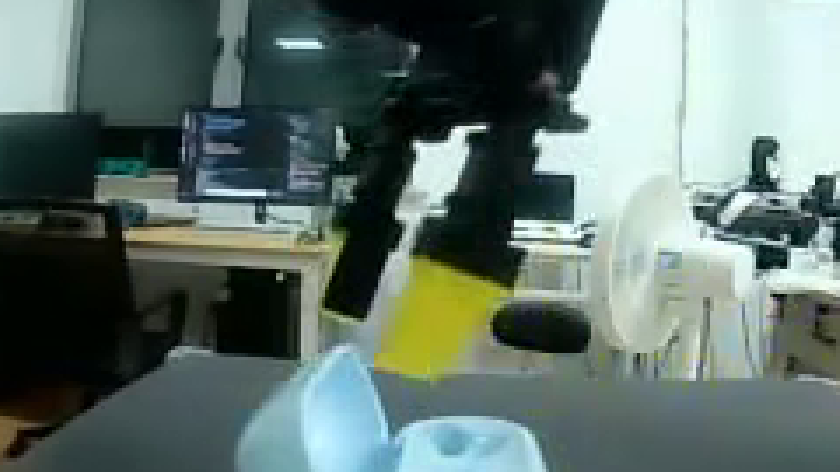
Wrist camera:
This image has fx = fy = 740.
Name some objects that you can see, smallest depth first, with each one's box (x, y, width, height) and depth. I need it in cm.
1. white fan: [588, 175, 164, 199], 123.1 cm
2. computer monitor: [178, 108, 158, 98], 238.6 cm
3. computer monitor: [98, 126, 84, 49], 293.5 cm

